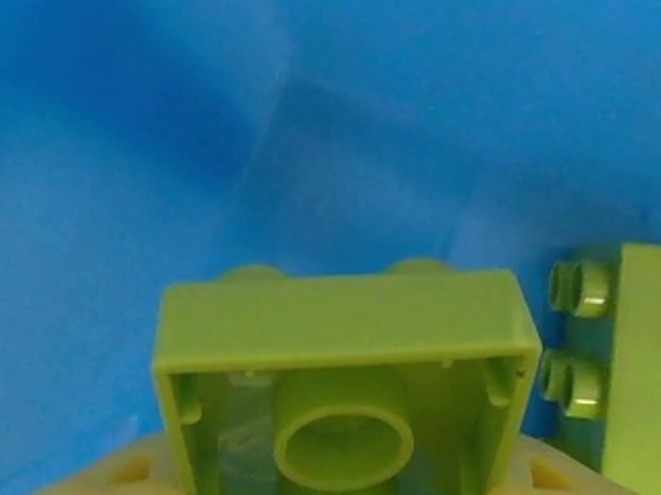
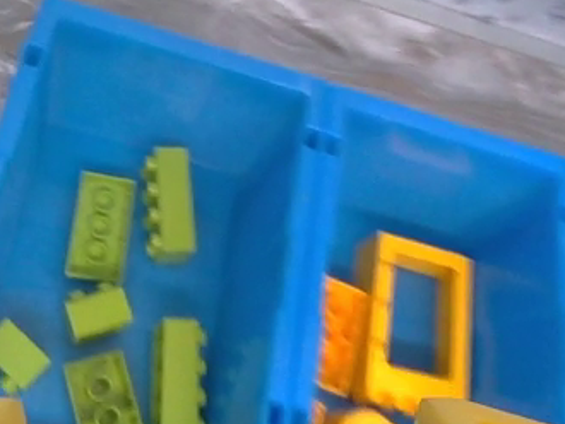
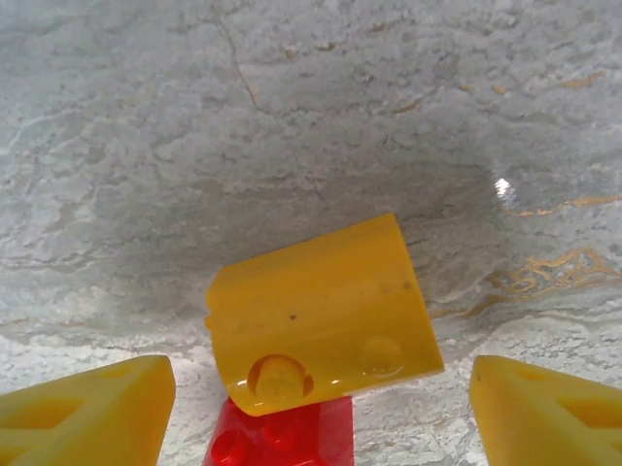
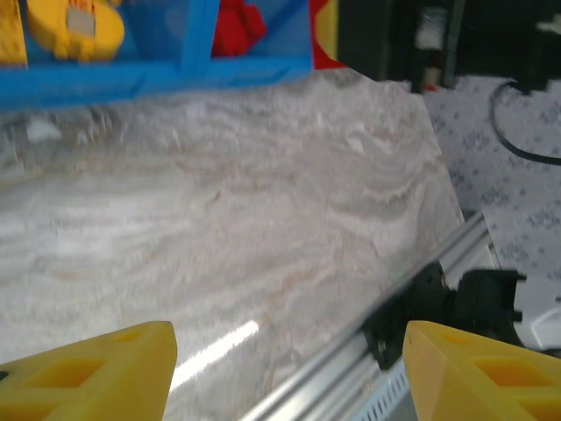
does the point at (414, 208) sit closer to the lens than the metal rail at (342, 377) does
no
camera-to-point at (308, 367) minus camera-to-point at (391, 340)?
roughly -6.9 cm
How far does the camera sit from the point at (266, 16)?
roughly 39.3 cm
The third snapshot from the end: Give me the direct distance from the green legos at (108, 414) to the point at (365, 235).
roughly 20.4 cm
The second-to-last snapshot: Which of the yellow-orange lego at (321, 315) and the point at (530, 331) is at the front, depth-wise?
the yellow-orange lego at (321, 315)
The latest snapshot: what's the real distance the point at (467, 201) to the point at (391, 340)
roughly 39.5 cm
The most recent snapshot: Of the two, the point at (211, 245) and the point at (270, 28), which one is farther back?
the point at (270, 28)
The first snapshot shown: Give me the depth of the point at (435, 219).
roughly 15.5 cm
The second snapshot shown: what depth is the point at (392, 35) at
roughly 53.6 cm
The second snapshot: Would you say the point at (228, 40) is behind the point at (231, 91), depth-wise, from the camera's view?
yes
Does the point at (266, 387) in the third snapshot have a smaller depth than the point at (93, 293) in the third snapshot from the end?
yes
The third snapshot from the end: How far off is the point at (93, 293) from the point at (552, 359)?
roughly 24.9 cm
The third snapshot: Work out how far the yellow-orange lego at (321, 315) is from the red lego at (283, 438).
roughly 3.7 cm
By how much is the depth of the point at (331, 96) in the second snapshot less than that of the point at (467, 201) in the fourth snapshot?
34.5 cm
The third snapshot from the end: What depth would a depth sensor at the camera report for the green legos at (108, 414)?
roughly 34.6 cm
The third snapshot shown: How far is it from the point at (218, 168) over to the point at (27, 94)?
roughly 4.5 cm
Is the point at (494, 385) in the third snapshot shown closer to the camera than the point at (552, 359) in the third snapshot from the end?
yes
